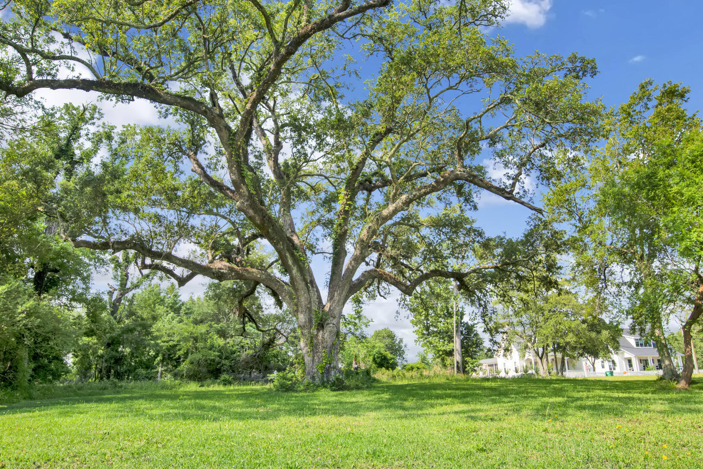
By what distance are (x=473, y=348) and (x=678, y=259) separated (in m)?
28.0

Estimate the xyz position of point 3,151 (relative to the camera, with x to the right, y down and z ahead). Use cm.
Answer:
(-1344, -320, 1568)

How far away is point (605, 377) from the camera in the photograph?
134ft

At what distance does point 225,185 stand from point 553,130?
446 inches

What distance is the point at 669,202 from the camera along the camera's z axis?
15121 mm

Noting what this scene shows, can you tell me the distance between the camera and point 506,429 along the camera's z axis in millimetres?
6872

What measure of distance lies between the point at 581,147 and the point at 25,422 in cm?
1606

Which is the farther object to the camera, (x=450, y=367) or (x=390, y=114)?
(x=450, y=367)

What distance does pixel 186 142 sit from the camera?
15595 millimetres

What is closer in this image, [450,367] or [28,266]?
[28,266]

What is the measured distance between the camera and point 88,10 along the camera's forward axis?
11095mm

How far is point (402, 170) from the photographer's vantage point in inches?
684

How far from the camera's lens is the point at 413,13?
14589mm

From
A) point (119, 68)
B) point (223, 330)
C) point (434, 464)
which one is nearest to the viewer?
point (434, 464)

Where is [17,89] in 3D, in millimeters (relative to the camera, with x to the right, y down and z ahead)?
(-8770, -3793, 10703)

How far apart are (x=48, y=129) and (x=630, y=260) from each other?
2322 centimetres

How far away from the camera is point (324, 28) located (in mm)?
11107

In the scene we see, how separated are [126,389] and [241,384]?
20.7ft

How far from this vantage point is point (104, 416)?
324 inches

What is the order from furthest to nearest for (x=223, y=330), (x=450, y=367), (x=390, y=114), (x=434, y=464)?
1. (x=450, y=367)
2. (x=223, y=330)
3. (x=390, y=114)
4. (x=434, y=464)

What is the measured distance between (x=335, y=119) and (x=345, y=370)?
398 inches

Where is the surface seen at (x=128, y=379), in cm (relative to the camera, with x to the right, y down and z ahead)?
(-1297, 839, 2379)
